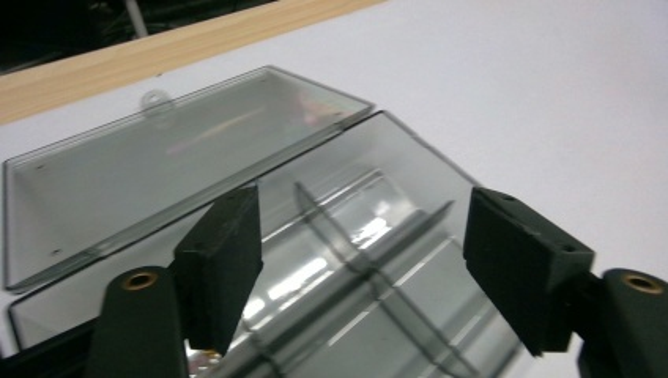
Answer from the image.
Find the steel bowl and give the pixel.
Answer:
There isn't a steel bowl in this view.
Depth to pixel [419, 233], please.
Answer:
195 millimeters.
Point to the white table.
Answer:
[538, 95]
